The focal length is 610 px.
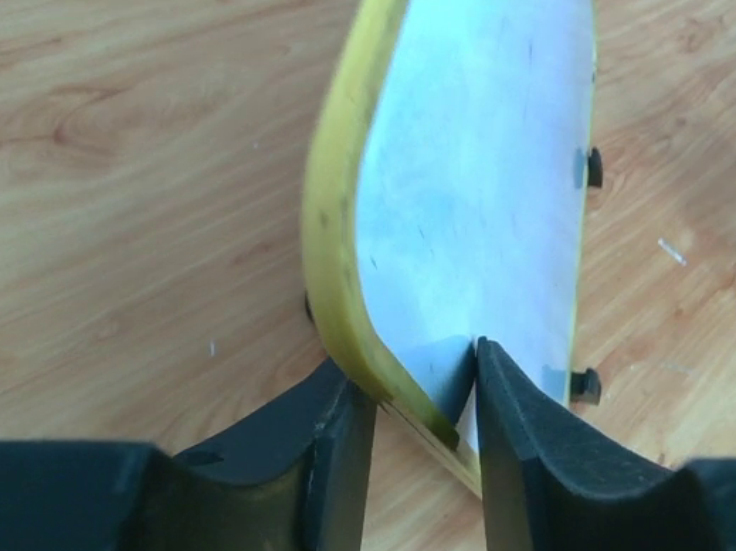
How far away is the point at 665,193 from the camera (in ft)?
1.47

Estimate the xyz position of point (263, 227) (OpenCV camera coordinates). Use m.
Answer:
(-0.056, -0.026, 0.342)

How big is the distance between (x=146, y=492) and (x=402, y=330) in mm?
73

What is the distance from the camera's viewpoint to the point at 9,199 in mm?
312

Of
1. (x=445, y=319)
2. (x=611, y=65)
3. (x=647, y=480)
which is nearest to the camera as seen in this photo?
(x=647, y=480)

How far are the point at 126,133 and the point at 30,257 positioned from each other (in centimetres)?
8.3

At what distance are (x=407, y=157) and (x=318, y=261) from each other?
3.1 cm

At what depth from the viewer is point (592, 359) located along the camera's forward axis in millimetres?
370

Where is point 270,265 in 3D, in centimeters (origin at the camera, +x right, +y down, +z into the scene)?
(-5.1, -0.5, 33.4)

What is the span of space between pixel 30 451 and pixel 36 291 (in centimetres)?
29.4

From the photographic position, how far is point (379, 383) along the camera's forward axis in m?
0.10

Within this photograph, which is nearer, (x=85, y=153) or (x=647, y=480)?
(x=647, y=480)

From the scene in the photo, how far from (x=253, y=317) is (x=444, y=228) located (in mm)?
209

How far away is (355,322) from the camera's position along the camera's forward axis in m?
0.09

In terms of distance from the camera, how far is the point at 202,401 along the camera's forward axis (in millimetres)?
298

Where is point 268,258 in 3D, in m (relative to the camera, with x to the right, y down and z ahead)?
(-0.052, -0.009, 0.336)

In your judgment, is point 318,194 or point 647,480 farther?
point 318,194

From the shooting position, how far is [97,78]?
0.35m

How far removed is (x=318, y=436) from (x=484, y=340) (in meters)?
0.06

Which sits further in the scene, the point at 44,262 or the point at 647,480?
the point at 44,262

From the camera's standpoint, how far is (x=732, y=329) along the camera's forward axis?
0.41 m

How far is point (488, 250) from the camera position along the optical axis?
157mm

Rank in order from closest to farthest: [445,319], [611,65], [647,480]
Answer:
[647,480] < [445,319] < [611,65]
